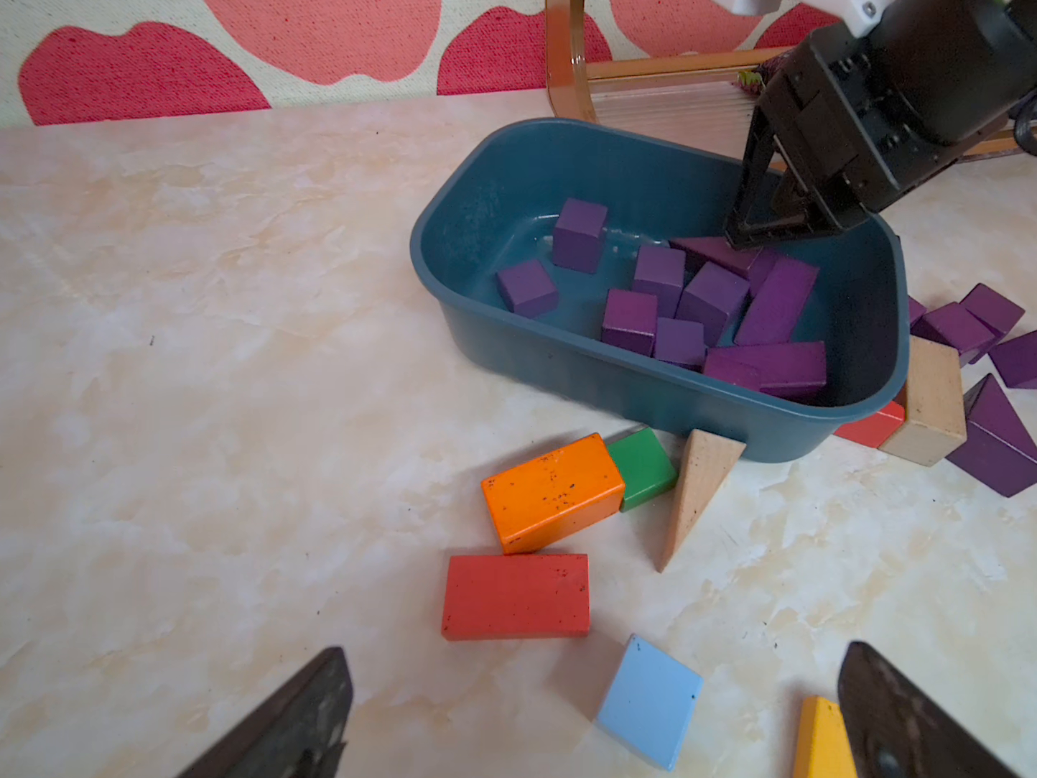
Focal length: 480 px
- Need the closer of the flat light-blue block at (651, 702) and the pale marbled table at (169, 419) to the camera.
= flat light-blue block
- Estimate how far from the lens the yellow block at (822, 771) is. [inches] Roughly is fine. Number only.
= 7
- Estimate the camera's range to the storage bin. [inches] Roughly is fine. Number only.
= 9
